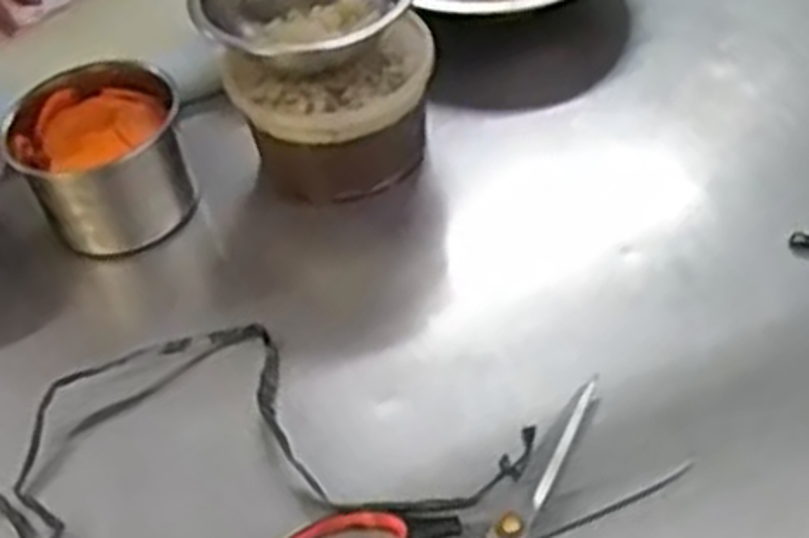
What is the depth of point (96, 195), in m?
0.785
